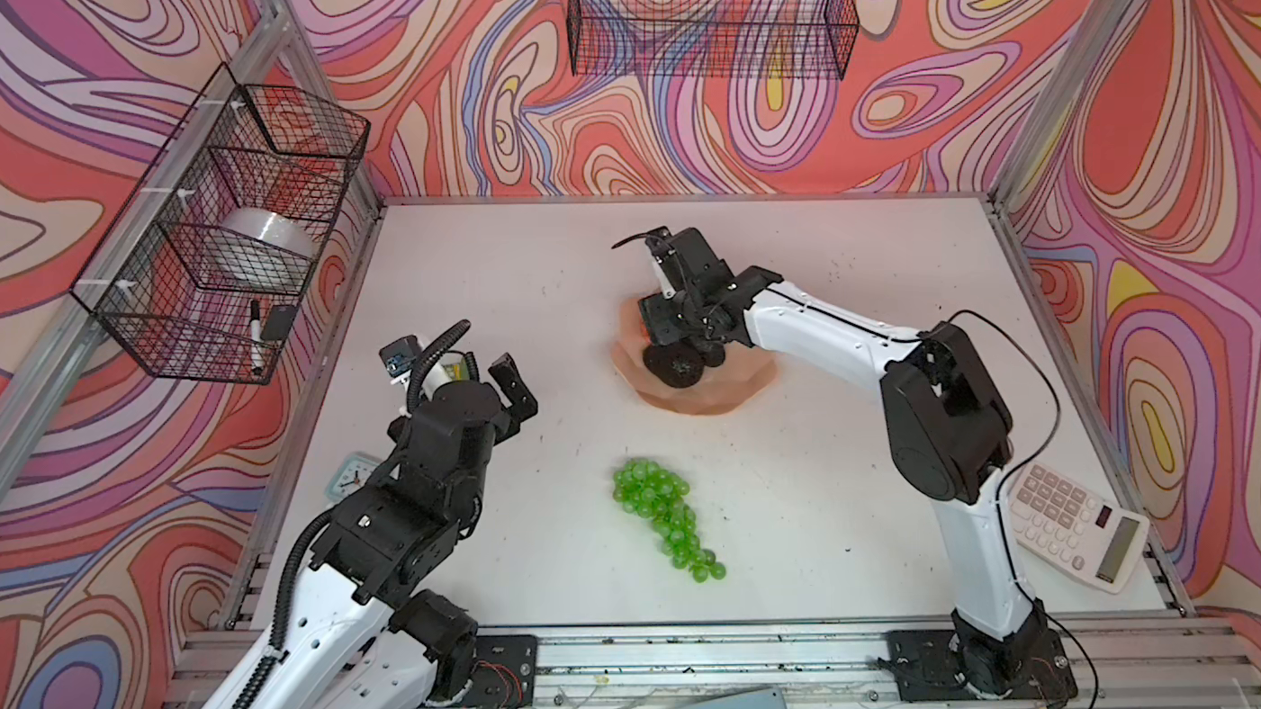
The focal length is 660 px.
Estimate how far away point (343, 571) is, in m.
0.485
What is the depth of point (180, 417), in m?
0.776
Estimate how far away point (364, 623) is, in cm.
47.5
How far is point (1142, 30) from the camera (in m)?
0.934
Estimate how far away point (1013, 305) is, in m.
1.100
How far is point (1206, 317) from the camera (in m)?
0.809
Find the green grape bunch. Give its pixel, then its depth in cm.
(645, 489), 83.5 cm
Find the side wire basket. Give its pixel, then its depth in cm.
(211, 260), 72.5 cm
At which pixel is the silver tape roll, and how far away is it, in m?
(248, 246), 0.708 m
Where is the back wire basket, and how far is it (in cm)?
(751, 2), 100.0 cm
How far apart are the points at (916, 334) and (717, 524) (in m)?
0.422
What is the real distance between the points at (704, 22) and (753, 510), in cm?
72.0
